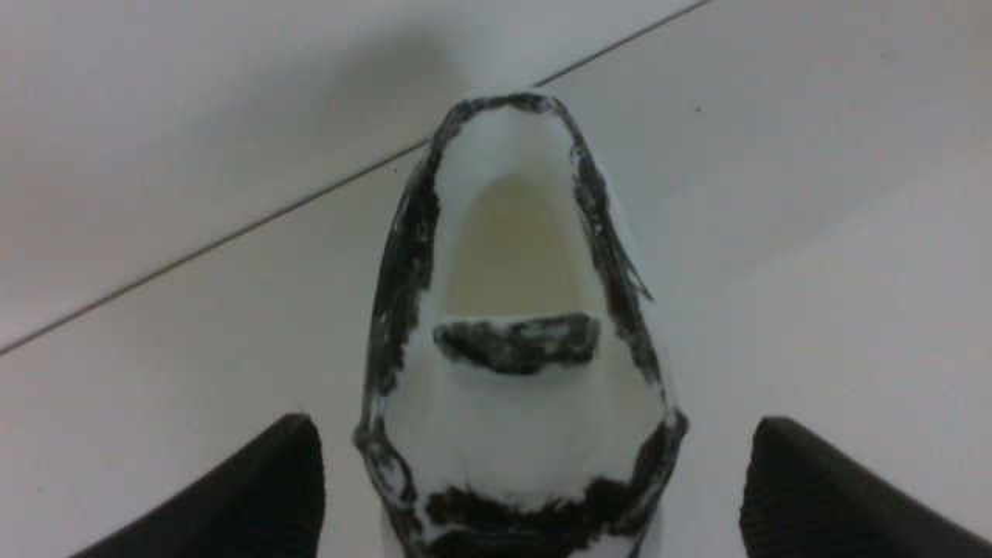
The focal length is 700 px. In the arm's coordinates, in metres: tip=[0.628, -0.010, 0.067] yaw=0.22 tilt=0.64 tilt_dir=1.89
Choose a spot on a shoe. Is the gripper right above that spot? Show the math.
Shoe: at (520, 335)
Where the gripper would land: (534, 463)
Error right in the image ≈ -0.001 m
Error up in the image ≈ 0.017 m
Image right, in the arm's axes = (cos(yaw), sin(yaw)) = (cos(0.22), sin(0.22)) = (0.976, 0.218)
Image up, in the arm's axes = (-sin(yaw), cos(yaw)) = (-0.218, 0.976)
Move = error right * image right + error up * image up = -0.001 * (0.976, 0.218) + 0.017 * (-0.218, 0.976) = (-0.005, 0.016) m
New position = tip + move = (0.628, -0.010) + (-0.005, 0.016) = (0.623, 0.006) m
Length of the move = sqrt((-0.005)^2 + 0.016^2) = 0.017 m
Lined up (within 0.02 m)? 0.017 < 0.02, so yes
